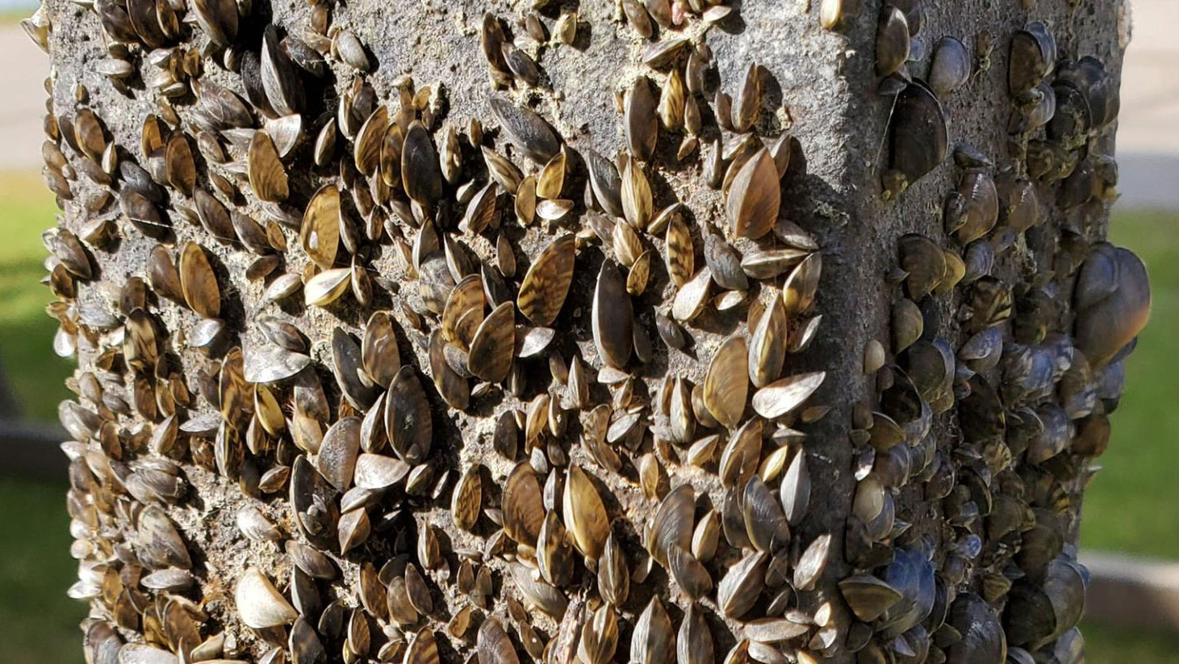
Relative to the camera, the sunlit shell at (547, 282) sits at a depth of 37.9 cm.
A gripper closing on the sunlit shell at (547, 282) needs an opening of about 1.0 cm.
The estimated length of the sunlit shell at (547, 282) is 2.1 cm.
